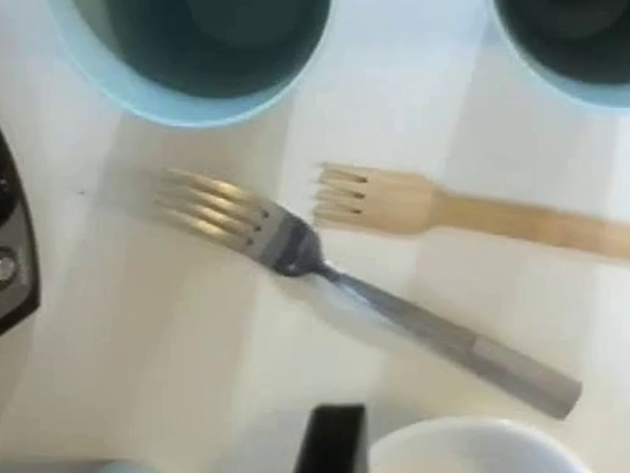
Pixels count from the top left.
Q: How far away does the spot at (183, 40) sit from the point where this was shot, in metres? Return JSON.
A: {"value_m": 0.464}
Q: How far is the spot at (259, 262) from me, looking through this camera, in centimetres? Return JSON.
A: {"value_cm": 50.0}
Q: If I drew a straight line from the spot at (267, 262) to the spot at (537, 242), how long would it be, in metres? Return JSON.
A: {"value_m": 0.114}
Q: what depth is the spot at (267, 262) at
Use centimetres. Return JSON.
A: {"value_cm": 49.6}
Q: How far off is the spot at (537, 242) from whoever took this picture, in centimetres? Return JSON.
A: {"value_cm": 48.7}
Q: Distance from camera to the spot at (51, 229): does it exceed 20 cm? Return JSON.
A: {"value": true}
